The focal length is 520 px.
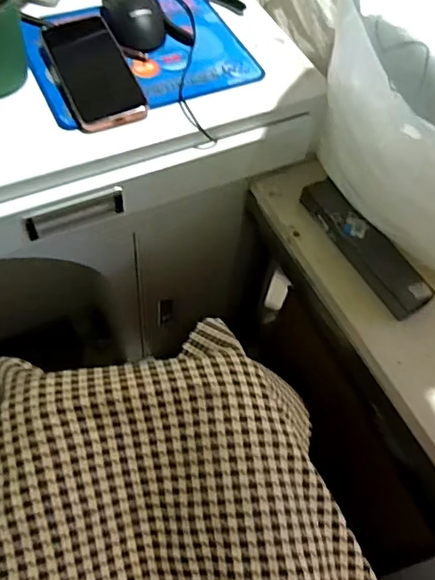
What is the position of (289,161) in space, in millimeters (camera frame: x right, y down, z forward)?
(90, -161, 647)

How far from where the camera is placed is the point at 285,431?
485 millimetres

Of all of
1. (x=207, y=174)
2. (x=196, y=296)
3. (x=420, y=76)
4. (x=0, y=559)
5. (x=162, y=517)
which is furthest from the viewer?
(x=196, y=296)

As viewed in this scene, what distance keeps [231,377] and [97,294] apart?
66.5 centimetres

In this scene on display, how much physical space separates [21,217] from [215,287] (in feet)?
1.315

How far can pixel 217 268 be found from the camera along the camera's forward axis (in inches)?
32.63

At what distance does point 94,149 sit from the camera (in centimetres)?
54.1

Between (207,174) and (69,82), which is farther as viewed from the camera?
(207,174)

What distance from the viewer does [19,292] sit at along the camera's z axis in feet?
3.335

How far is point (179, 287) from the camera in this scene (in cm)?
83.5

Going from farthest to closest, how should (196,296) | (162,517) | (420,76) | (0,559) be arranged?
(196,296), (162,517), (0,559), (420,76)

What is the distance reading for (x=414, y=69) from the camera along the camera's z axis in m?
0.363

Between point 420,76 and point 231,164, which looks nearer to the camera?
point 420,76

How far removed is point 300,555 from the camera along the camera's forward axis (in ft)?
1.445

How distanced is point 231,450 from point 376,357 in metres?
0.206

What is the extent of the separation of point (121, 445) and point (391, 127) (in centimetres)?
37.3

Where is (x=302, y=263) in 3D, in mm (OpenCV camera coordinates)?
(103, -32, 623)

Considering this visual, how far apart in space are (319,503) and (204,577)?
120 mm

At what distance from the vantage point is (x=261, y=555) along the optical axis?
0.434 metres

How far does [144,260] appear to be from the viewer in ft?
2.379

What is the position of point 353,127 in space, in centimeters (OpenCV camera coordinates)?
(13.8, -16.4, 52.0)

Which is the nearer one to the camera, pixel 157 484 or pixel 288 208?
pixel 157 484

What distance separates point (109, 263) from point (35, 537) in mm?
352
